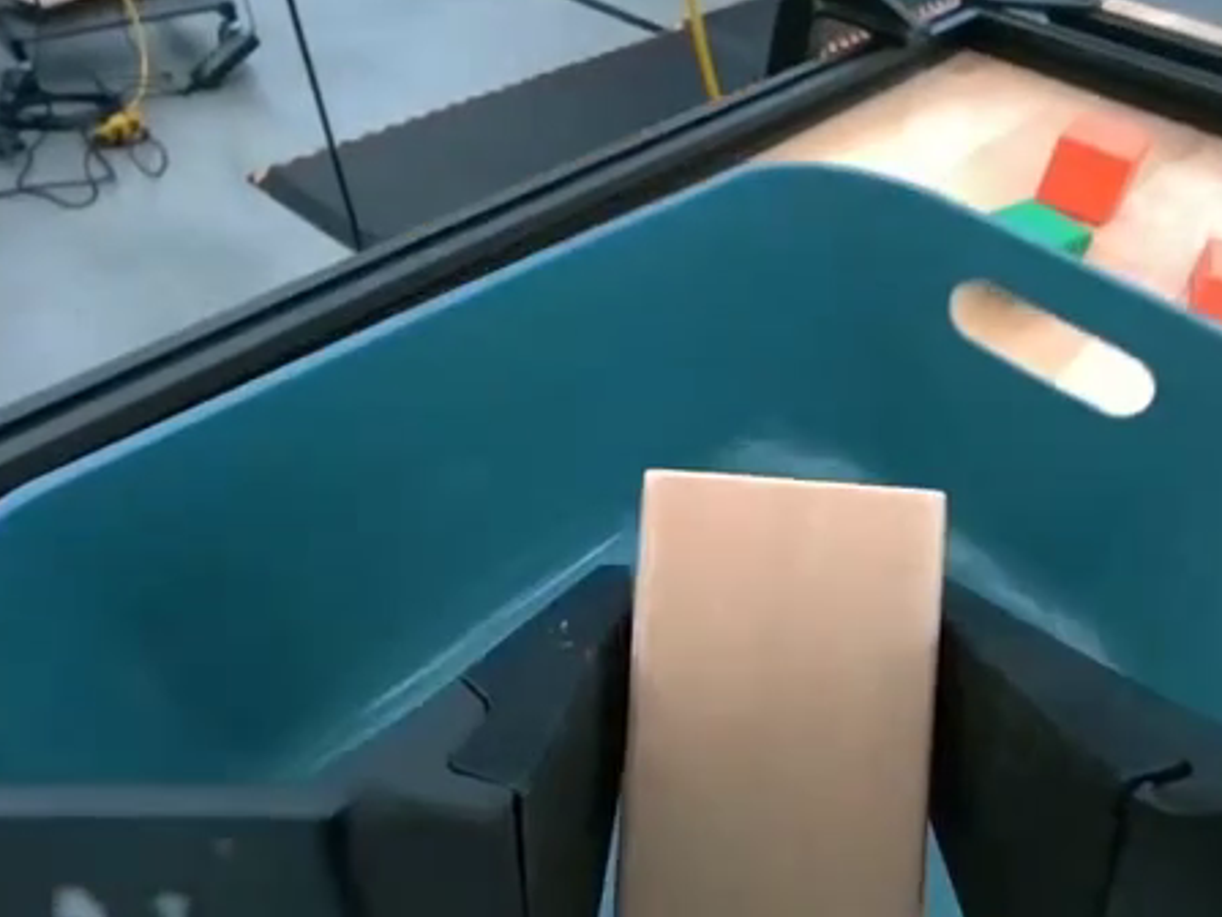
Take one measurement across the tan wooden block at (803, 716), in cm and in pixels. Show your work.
Physical size ≈ 2.9 cm
Opposite edges: (632, 707), (932, 724)
Apparent size = √((932 - 632)² + (724 - 707)²) = 300 px
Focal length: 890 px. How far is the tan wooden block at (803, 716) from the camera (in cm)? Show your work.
Distance = focal length · physical size / apparent size = 890 · 2.9 / 300 = 8.6 cm
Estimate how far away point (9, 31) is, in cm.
224.5
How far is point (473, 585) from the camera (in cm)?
19.1
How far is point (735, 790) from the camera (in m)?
0.085
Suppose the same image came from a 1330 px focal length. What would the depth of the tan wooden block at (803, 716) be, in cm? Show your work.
Distance = focal length · physical size / apparent size = 1330 · 2.9 / 300 = 12.9 cm
